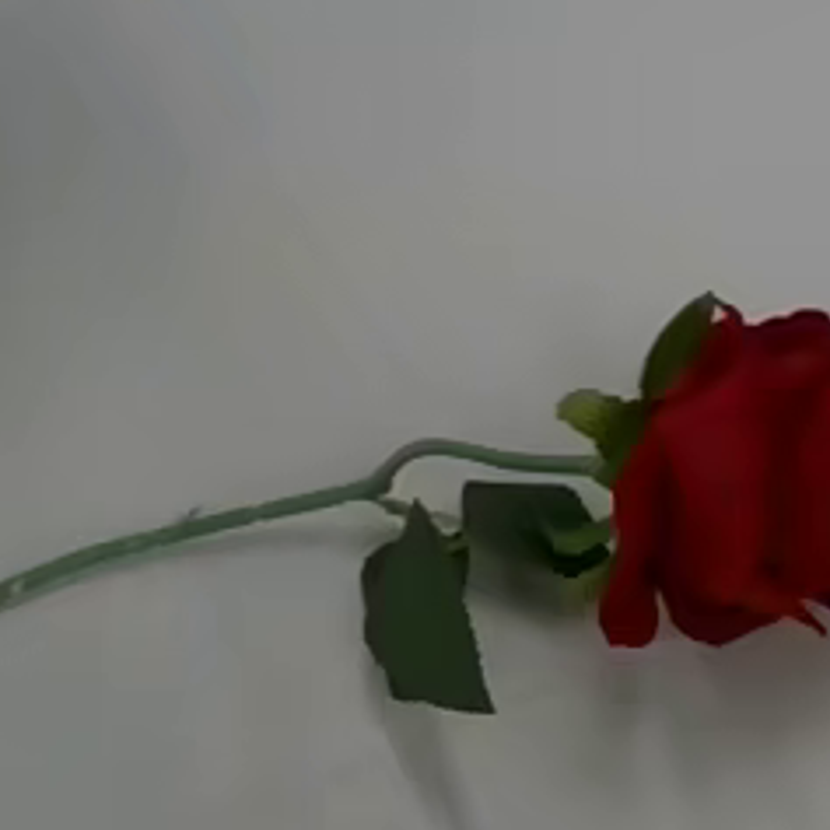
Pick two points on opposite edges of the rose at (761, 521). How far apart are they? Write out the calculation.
Real size ≈ 7.2 cm
Opposite edges: (752, 632), (779, 322)
Apparent size = √((779 - 752)² + (632 - 322)²) = 311 px
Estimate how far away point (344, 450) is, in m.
0.405
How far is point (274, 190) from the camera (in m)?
0.455
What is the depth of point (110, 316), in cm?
45.1
